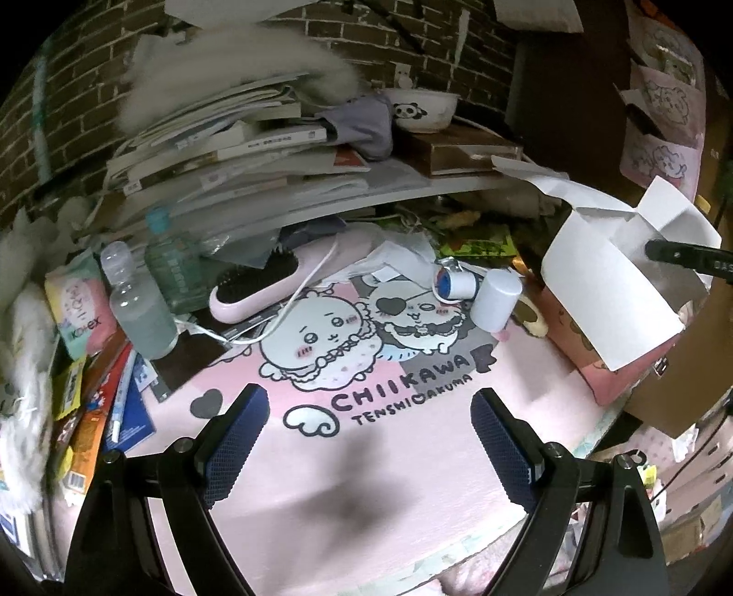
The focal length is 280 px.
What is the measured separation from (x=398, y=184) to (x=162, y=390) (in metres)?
0.31

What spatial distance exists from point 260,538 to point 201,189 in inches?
11.58

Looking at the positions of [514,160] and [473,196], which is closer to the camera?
[514,160]

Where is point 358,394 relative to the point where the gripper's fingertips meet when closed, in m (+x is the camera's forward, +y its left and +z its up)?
(0.077, 0.005, -0.027)

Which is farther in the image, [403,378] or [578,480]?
[403,378]

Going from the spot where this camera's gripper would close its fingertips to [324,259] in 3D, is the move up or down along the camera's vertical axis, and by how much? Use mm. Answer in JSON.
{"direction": "up", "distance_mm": 86}

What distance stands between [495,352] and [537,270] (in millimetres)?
175

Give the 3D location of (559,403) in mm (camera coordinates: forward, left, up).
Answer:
(205, -178, -83)

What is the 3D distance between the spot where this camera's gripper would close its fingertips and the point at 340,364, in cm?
9.8

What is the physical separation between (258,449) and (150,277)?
0.528 feet

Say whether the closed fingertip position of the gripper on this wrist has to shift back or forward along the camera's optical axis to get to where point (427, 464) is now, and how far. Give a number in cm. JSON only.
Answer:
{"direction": "forward", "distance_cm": 3.9}

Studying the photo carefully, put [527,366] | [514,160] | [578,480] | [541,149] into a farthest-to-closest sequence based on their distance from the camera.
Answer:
[541,149], [514,160], [527,366], [578,480]

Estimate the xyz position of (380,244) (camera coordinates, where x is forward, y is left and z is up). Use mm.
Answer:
(329, -18, 80)

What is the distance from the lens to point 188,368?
20.3 cm

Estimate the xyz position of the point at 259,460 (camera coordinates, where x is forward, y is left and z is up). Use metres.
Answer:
(0.161, 0.072, -0.099)

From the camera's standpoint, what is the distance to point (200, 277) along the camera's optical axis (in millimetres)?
241

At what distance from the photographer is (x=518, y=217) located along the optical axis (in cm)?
40.8

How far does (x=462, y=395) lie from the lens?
211mm

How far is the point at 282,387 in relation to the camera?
20.5 centimetres

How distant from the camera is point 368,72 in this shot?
0.44 metres

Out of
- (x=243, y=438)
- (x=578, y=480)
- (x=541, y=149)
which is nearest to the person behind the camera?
(x=578, y=480)

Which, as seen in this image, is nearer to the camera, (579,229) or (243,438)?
(243,438)

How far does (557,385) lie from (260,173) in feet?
1.20

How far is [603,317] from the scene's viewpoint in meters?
0.16

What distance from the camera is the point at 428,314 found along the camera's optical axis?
27.7 centimetres

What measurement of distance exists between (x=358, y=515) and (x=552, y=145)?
2.652 feet

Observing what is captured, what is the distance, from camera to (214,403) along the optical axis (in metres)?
0.19
